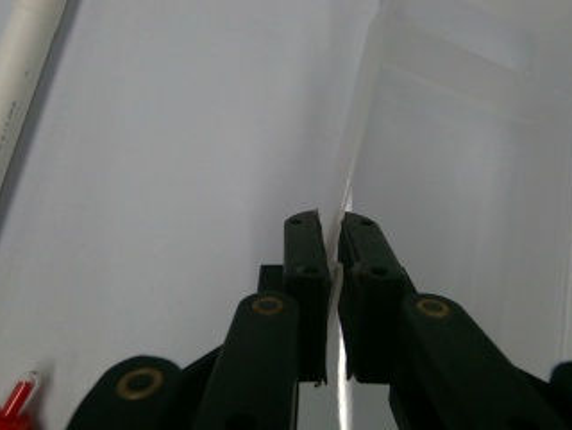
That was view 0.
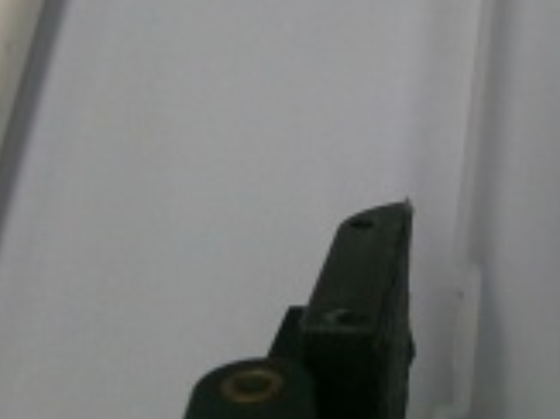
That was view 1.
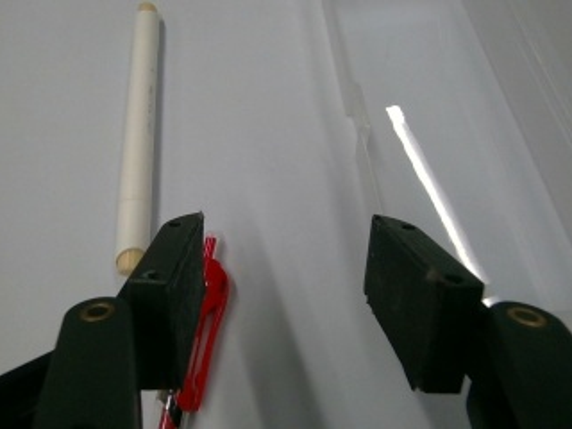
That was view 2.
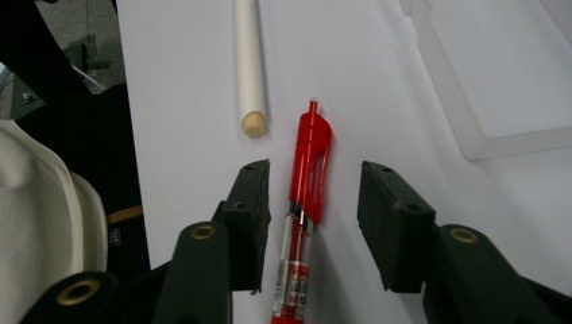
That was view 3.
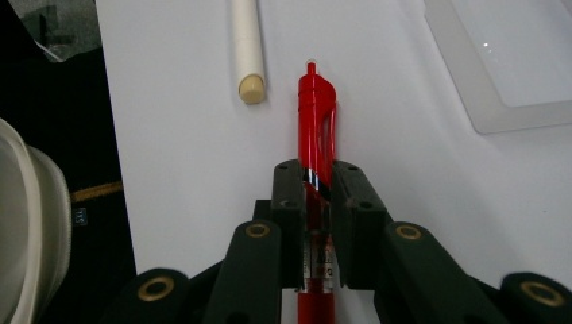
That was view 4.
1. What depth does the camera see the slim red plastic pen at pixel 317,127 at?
9.7 cm
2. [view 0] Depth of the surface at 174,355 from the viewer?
12.2 cm
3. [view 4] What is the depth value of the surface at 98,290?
22.1 cm
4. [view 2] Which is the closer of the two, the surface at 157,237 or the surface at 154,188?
The surface at 157,237
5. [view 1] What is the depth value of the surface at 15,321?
14.5 cm
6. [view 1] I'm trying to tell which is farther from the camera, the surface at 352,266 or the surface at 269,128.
The surface at 269,128
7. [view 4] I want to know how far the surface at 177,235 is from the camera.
11.3 cm
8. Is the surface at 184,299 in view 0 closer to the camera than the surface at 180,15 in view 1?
Yes
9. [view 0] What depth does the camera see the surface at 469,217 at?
10.9 cm
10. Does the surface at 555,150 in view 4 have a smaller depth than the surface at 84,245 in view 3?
Yes
